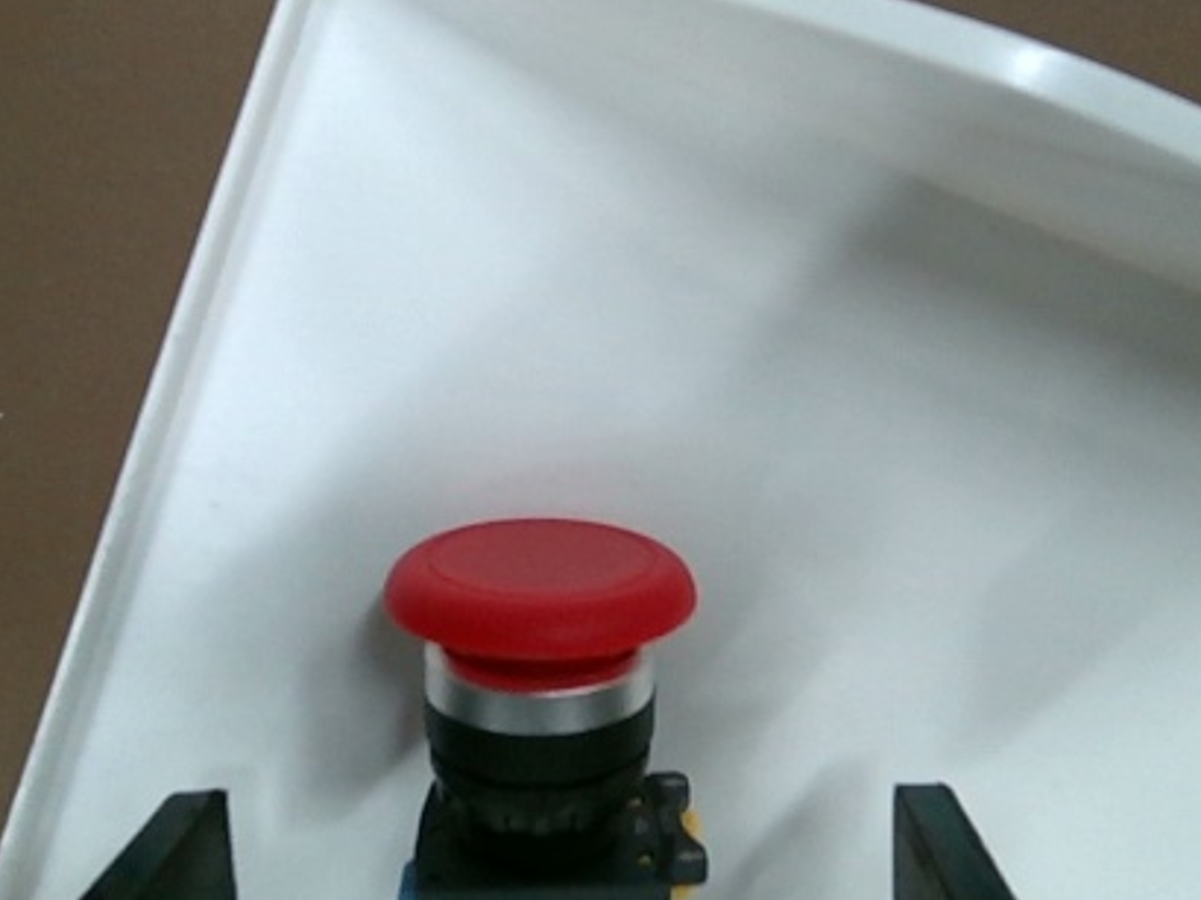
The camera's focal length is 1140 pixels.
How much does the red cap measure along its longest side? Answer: 3.8 cm
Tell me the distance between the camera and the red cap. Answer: 13.6 cm
